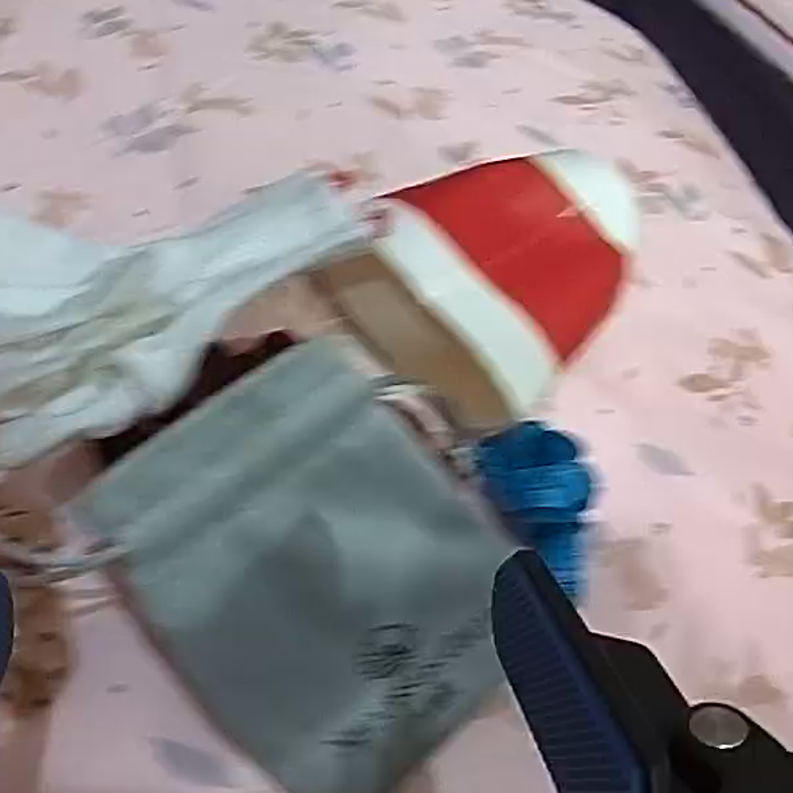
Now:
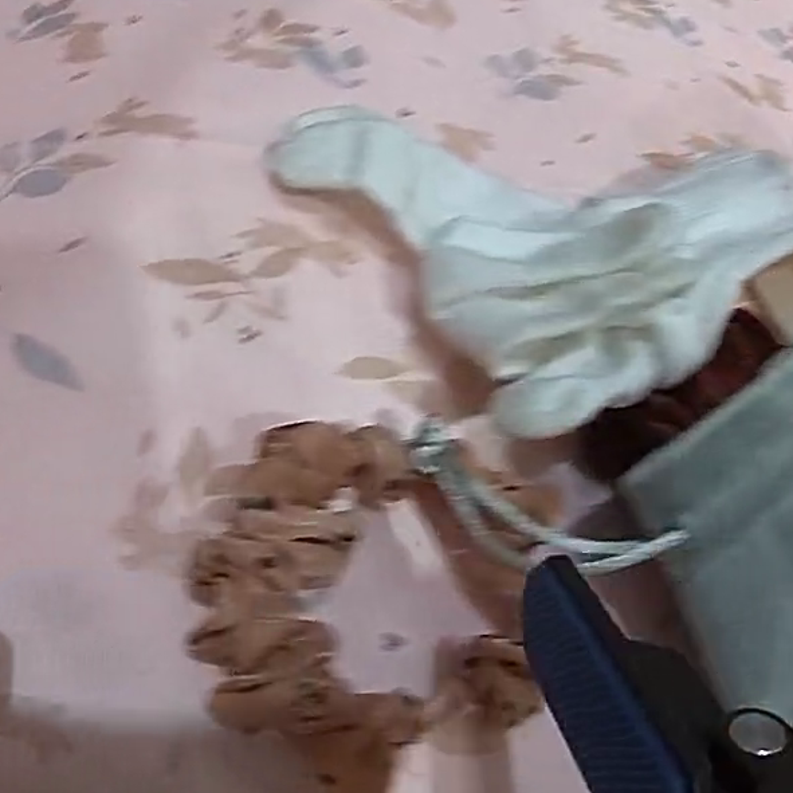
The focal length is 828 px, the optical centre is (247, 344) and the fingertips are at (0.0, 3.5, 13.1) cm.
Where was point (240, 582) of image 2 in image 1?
out of view
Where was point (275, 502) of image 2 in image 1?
out of view
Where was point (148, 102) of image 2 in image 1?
out of view
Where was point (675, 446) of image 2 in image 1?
[114, 470]
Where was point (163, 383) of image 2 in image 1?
out of view
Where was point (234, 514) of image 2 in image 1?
out of view
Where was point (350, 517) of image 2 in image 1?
out of view
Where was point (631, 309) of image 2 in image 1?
[102, 350]
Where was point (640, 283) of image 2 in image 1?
[113, 326]
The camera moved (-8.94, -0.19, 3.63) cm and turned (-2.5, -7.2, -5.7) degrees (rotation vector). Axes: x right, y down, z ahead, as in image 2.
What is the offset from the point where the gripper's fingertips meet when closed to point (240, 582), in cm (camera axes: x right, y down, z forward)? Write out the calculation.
Same point in image 1: out of view, so can't triangulate
Depth ≈ 14.8 cm
Right of the camera = (x - centre x) * depth / focal length = (240 - 247) * 14.8 / 828 = -0.1 cm
Down from the camera = (y - centre y) * depth / focal length = (582 - 344) * 14.8 / 828 = 4.3 cm
From the fingertips = (right, down, depth) - fingertips = (-0.1, 4.3, 14.8) - (0.0, 3.5, 13.1) = (-0.1, 0.8, 1.7) cm
Between the fingers? maybe
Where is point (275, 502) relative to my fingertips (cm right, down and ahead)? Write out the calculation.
Same point in image 1: out of view, so can't triangulate
Depth ≈ 15.3 cm
Right of the camera = (x - centre x) * depth / focal length = (275 - 247) * 15.3 / 828 = 0.5 cm
Down from the camera = (y - centre y) * depth / focal length = (502 - 344) * 15.3 / 828 = 2.9 cm
From the fingertips = (right, down, depth) - fingertips = (0.5, 2.9, 15.3) - (0.0, 3.5, 13.1) = (0.5, -0.6, 2.2) cm
Between the fingers? no
